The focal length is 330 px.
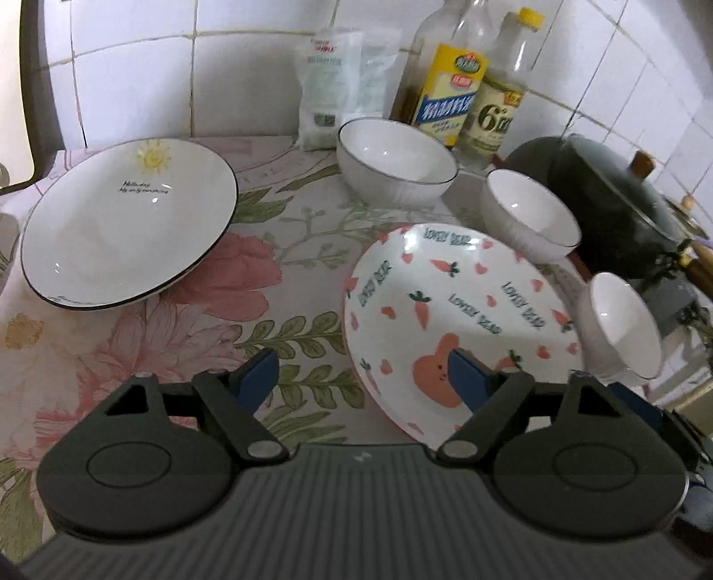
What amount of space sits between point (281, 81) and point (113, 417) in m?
0.368

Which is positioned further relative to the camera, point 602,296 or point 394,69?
point 394,69

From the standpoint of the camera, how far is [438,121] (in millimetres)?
351

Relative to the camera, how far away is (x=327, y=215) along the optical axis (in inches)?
11.66

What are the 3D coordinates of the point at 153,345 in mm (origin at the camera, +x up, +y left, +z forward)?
(-43, 135, 185)

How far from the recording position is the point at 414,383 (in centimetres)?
20.7

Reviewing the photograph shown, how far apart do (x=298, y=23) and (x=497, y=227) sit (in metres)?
0.294

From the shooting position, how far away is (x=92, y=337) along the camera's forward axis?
0.173 meters

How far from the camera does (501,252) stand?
27.8 centimetres

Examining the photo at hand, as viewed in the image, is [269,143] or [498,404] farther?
[269,143]

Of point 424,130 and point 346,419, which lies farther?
point 424,130

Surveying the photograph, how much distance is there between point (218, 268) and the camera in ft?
0.767

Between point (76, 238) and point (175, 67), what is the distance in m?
0.208

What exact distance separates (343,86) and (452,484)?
0.357 metres

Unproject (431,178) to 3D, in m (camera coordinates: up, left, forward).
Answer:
(0.104, -0.073, 0.322)

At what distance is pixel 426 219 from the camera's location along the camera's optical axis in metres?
0.328

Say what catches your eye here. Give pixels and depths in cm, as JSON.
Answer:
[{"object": "lid", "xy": [624, 196], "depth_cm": 31.0}, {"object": "bear-and-carrot plate", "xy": [450, 312], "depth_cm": 25.1}, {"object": "plastic bag", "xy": [339, 85], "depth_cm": 30.6}]

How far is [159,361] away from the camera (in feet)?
0.591
